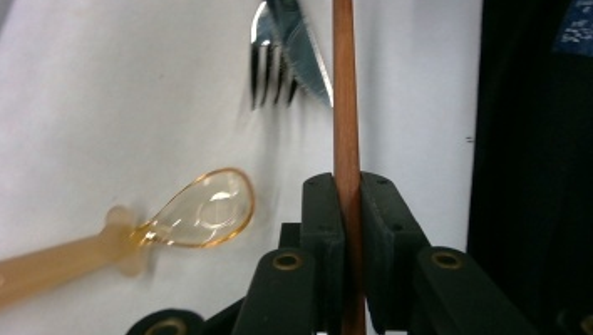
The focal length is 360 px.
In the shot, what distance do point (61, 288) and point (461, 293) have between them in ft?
0.481

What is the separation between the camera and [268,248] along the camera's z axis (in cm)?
14.2

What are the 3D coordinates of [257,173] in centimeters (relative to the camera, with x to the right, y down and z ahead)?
(-1.6, 0.2, 15.1)

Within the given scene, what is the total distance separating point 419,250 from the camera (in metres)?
0.074

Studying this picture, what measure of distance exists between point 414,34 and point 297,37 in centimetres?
5.5

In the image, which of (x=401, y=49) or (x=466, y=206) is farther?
(x=401, y=49)

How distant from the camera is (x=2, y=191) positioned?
0.504 feet

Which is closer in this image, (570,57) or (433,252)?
(433,252)

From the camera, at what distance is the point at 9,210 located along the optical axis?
5.96 inches

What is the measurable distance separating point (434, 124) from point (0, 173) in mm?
182

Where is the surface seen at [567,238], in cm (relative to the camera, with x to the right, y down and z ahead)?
(12.2, 3.2, 15.5)

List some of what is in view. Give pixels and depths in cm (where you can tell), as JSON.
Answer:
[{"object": "thin brown stick", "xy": [345, 103]}, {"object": "white table", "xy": [86, 103], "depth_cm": 16.3}, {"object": "steel fork", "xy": [268, 69], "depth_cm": 16.2}, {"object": "knife blade", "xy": [299, 41], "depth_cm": 15.6}, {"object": "amber spoon", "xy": [203, 210], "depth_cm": 14.7}]

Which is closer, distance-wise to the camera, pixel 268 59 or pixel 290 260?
pixel 290 260

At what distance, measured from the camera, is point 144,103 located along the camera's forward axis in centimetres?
16.2

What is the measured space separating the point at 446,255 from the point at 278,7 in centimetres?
13.2

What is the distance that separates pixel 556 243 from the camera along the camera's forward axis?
157mm

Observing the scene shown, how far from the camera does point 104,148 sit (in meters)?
0.157

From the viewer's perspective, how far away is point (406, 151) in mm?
150
